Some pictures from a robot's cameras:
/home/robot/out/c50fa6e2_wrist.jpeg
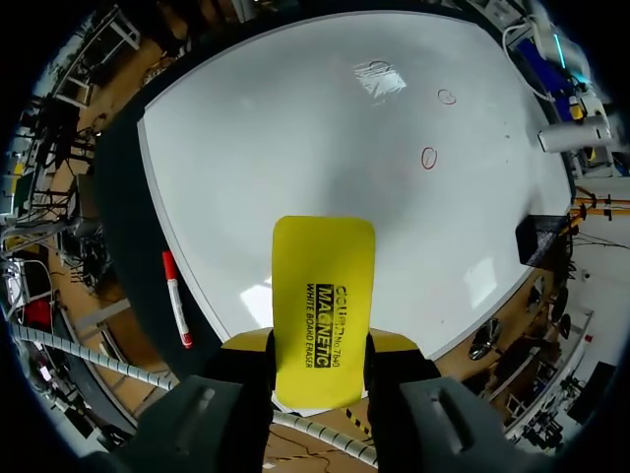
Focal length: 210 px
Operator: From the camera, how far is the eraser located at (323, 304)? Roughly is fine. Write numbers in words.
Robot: eighty-seven millimetres
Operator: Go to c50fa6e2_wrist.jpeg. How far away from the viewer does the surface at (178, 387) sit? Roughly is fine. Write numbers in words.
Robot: forty-four millimetres
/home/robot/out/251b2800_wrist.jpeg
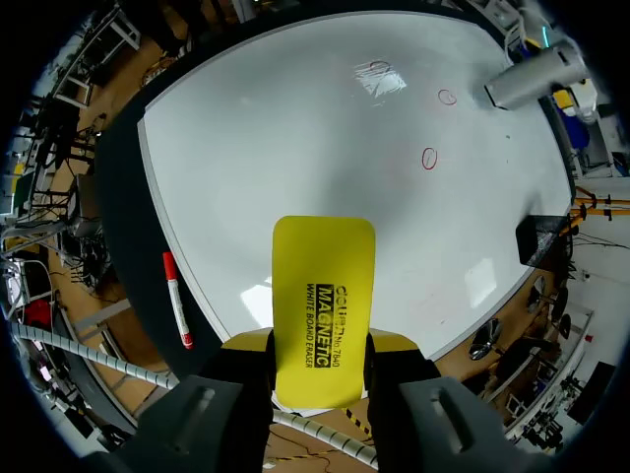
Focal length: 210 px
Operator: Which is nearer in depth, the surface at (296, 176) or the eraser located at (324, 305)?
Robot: the eraser located at (324, 305)
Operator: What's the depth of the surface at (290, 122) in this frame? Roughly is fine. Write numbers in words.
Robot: two hundred sixteen millimetres
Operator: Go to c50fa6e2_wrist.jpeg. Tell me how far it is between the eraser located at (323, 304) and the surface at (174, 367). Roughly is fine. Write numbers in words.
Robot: three hundred sixty-three millimetres
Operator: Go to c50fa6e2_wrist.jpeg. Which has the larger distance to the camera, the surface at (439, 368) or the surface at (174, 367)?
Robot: the surface at (439, 368)
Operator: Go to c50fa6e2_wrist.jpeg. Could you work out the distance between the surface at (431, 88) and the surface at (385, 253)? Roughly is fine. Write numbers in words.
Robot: two hundred fifty-seven millimetres
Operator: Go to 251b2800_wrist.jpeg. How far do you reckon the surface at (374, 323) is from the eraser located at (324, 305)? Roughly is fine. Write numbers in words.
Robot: one hundred eighty-one millimetres
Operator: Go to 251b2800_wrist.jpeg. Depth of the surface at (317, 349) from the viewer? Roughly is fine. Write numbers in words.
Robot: eighty-five millimetres
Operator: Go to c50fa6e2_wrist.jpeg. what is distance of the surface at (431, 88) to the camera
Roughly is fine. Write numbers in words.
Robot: two hundred twelve millimetres
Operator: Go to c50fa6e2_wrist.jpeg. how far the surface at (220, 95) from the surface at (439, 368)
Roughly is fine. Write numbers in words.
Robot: one thousand seven hundred sixty-two millimetres
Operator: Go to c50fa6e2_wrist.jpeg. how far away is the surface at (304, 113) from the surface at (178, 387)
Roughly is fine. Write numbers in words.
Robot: two hundred sixty-eight millimetres
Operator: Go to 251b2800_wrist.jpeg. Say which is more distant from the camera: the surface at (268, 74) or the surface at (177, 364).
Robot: the surface at (177, 364)
